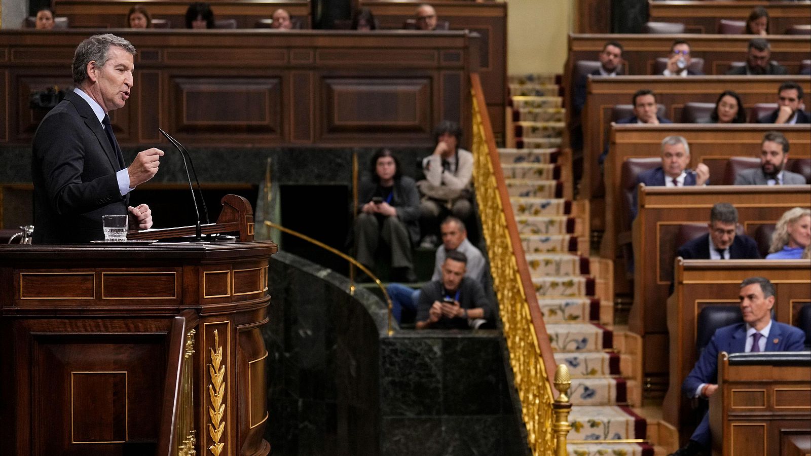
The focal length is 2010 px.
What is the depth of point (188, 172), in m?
5.02
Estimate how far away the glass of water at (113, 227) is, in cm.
472.7
